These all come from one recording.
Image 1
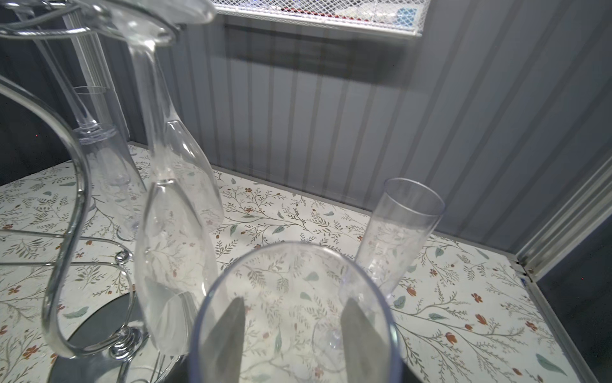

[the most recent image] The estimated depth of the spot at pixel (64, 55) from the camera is 57.0 cm.
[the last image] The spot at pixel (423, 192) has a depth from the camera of 17.8 cm.
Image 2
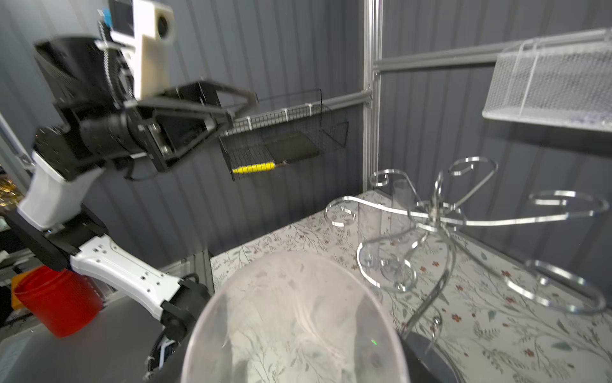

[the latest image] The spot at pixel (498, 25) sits 47.2 cm from the camera.
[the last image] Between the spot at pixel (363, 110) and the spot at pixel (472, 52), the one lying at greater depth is the spot at pixel (363, 110).
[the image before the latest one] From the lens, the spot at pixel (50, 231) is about 40.6 cm away.
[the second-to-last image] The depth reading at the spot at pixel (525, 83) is 35.9 cm.
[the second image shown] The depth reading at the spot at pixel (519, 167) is 51.1 cm.
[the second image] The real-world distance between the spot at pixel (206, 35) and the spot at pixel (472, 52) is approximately 66.4 cm.
